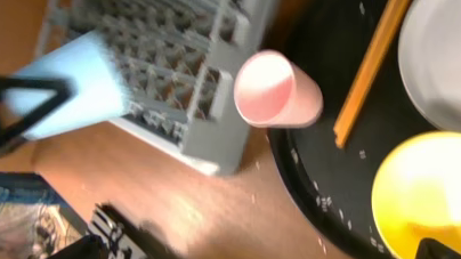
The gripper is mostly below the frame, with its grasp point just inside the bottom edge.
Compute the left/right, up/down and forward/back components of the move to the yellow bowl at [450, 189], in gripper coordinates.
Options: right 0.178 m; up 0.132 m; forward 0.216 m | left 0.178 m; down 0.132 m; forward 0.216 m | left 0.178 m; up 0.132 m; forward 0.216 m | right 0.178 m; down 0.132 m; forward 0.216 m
right 0.178 m; down 0.132 m; forward 0.216 m
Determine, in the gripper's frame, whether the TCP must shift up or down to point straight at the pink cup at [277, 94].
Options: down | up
down
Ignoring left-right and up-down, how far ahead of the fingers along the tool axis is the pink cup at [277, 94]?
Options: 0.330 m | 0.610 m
0.330 m
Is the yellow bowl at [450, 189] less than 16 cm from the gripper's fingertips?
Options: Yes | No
No
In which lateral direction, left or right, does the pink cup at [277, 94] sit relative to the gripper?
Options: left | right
right
